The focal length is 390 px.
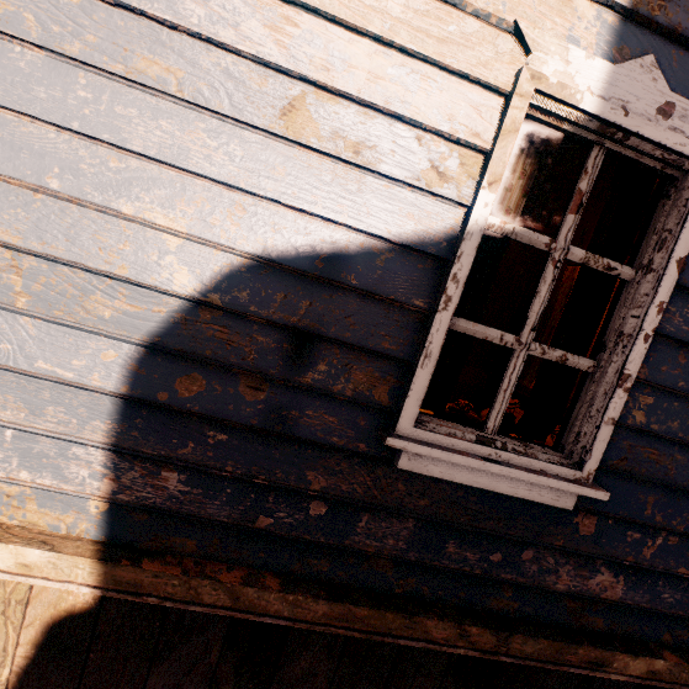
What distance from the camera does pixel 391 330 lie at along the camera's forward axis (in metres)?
1.57

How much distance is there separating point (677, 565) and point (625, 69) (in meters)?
2.26

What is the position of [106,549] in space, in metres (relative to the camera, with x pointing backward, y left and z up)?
(-1.51, 0.92, -0.79)

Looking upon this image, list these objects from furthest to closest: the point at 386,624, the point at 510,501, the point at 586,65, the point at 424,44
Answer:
the point at 510,501, the point at 386,624, the point at 586,65, the point at 424,44

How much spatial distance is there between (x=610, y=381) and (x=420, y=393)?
869 millimetres

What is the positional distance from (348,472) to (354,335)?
582 mm

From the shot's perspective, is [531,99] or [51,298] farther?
[531,99]

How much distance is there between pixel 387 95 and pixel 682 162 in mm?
1243

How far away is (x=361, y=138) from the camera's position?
1406 millimetres

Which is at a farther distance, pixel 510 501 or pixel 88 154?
pixel 510 501

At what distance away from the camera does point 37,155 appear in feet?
4.07

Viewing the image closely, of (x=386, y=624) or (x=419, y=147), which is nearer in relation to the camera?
(x=419, y=147)

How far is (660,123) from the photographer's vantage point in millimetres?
1559

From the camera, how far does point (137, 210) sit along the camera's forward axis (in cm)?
132

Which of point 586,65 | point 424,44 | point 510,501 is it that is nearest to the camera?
point 424,44

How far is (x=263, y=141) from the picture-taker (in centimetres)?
136

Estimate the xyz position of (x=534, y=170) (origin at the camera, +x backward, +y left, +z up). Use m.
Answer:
(-1.69, -0.81, 0.74)

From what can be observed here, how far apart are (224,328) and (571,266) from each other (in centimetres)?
409

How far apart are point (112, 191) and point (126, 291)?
344mm

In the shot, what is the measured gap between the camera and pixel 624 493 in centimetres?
193

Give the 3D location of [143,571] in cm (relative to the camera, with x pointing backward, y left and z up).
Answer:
(-149, 76, -86)

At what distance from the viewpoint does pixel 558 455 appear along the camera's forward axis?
1.87 meters

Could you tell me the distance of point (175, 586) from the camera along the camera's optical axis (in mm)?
1528
